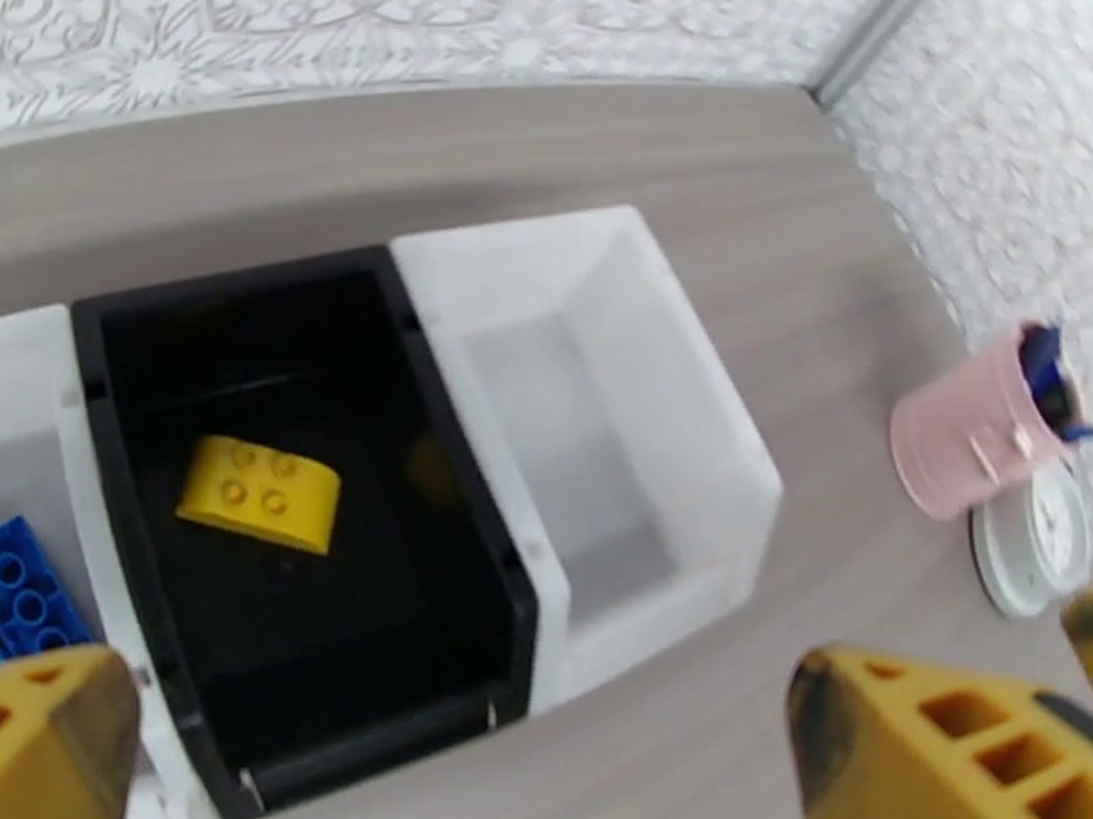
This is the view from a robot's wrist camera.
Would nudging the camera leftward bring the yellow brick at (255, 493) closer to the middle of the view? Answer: Yes.
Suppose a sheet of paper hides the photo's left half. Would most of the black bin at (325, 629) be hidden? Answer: Yes.
